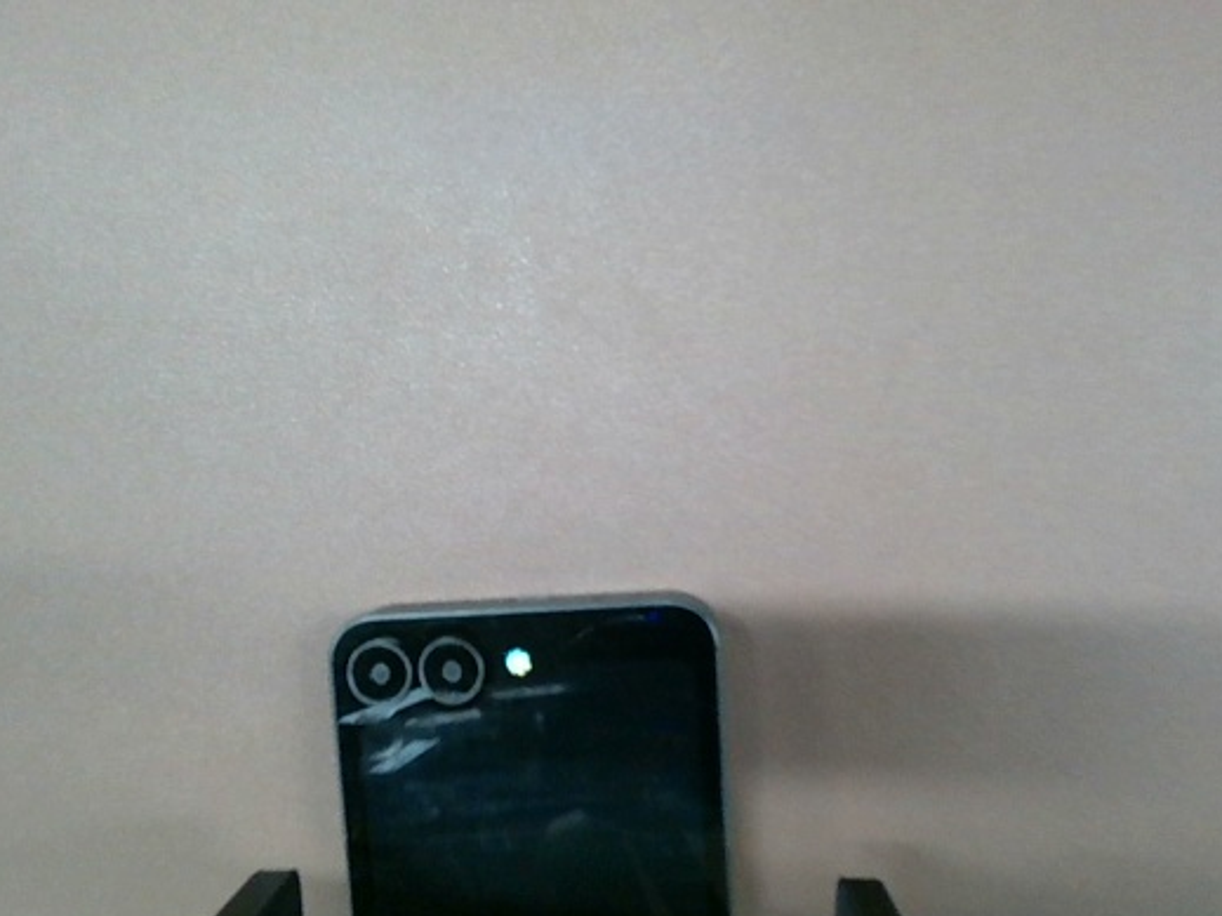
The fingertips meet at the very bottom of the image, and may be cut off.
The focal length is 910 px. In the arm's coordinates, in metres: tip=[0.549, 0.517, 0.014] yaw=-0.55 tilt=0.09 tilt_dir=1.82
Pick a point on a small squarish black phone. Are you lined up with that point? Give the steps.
Small squarish black phone: pixel (533, 813)
Where the gripper would land: (581, 884)
Offset right in the picture ≈ -0.009 m
Offset up in the picture ≈ 0.013 m
Picture right, in the arm's axes = (cos(yaw), sin(yaw)) = (cos(-0.55), sin(-0.55)) = (0.853, -0.523)
Picture up, in the arm's axes = (-sin(yaw), cos(yaw)) = (0.523, 0.853)
Move = offset right × picture right + offset up × picture up = -0.009 × (0.853, -0.523) + 0.013 × (0.523, 0.853) = (-0.001, 0.016) m
Target = tip + move = (0.549, 0.517) + (-0.001, 0.016) = (0.548, 0.533) m
Length of the move = √((-0.001)² + 0.016²) = 0.016 m
Lined up (within 0.02 m)? 0.016 < 0.02, so yes
